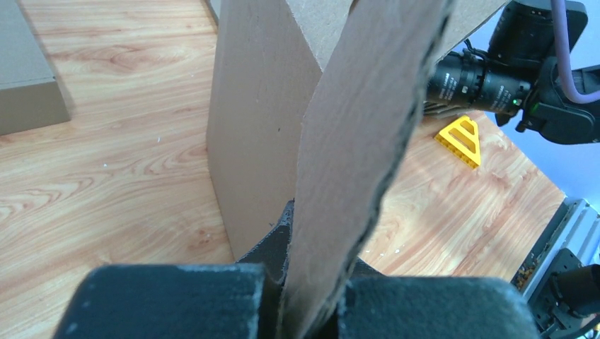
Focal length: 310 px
Question: Estimate how far from the lens pixel (x=541, y=164) is.
Answer: The camera is 698 mm from pixel (x=541, y=164).

Question: Can you tell how far pixel (x=163, y=120) is from the camera?
Answer: Pixel (x=163, y=120) sits about 380 mm away.

Question: camera to pixel (x=93, y=202) distance pls
Answer: Depth: 301 mm.

Question: Depth to pixel (x=133, y=235), please.
Answer: Its depth is about 299 mm.

Question: Does pixel (x=441, y=81) appear closer to the camera than pixel (x=274, y=290) in this picture?
Answer: No

Question: From where this photo was taken, how far away is pixel (x=516, y=269)?
Answer: It's 472 mm away.

